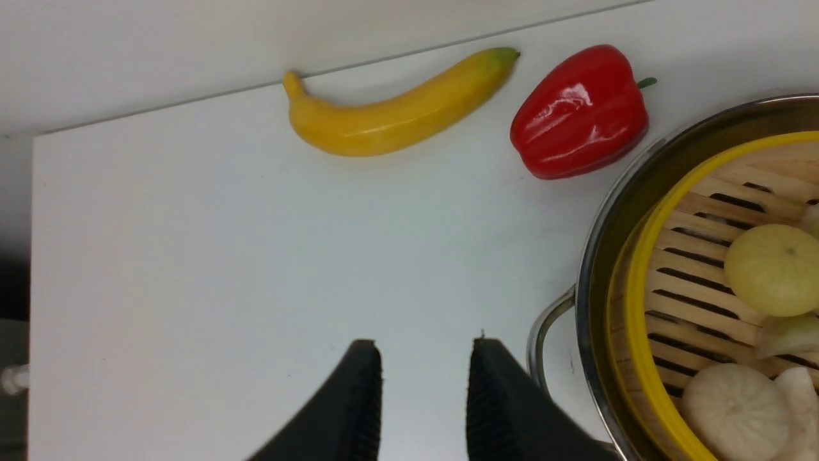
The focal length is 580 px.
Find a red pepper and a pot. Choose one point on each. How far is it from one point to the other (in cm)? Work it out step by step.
Red pepper: pixel (581, 119), depth ≈ 37.4 cm
Pot: pixel (777, 113), depth ≈ 34.9 cm
Difference in the image plane ≈ 11.1 cm
Depth difference = 37.4 - 34.9 = 2.5 cm
Distance = √(difference in the image plane² + depth difference²) = √(11.1² + 2.5²) = 11.4 cm
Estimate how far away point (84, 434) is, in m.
0.434
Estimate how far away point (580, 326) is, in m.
0.331
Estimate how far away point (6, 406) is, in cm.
63.0
